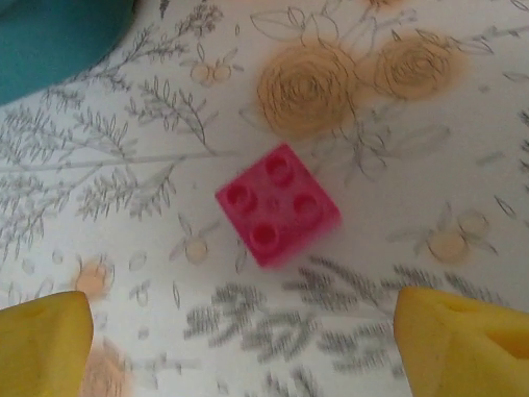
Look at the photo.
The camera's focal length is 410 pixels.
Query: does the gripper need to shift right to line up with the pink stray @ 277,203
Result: Yep.
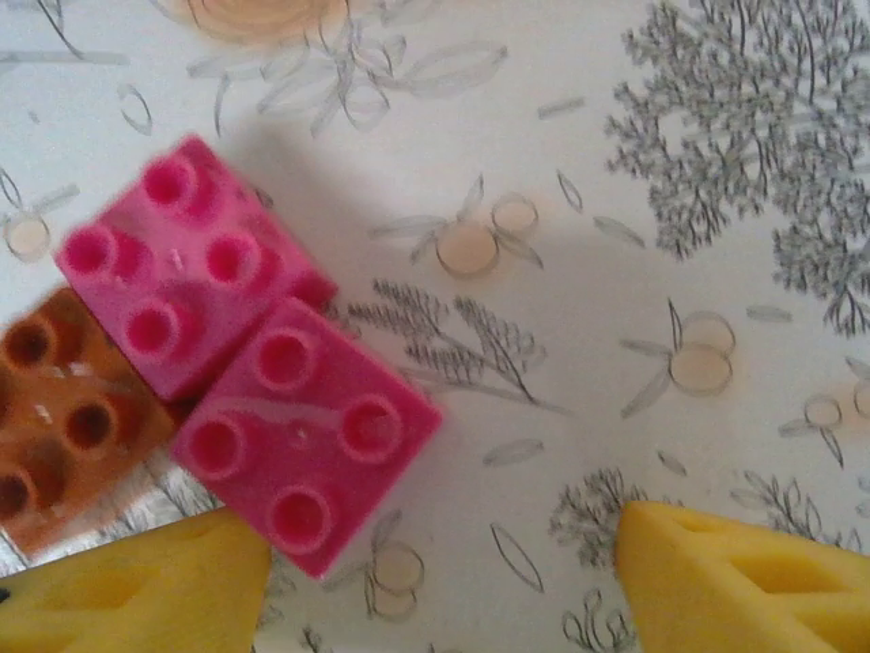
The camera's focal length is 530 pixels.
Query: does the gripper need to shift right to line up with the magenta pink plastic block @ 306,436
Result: Nope.
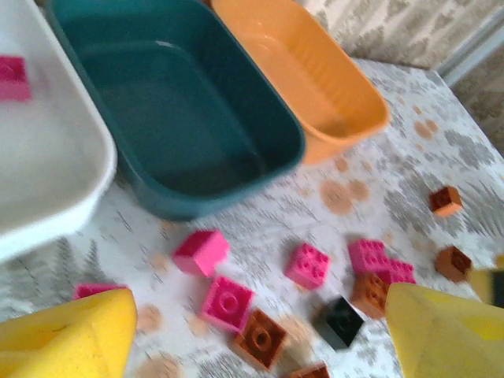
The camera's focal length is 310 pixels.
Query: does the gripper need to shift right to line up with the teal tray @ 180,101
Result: Nope.
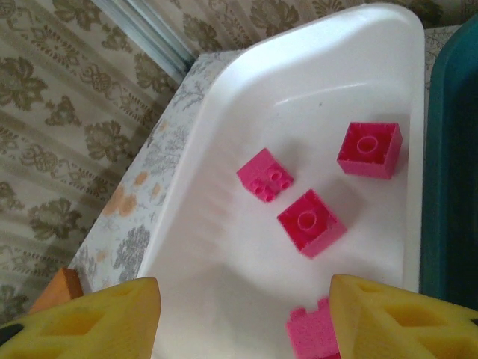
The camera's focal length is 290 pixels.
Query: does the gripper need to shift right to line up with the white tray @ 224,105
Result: Nope.
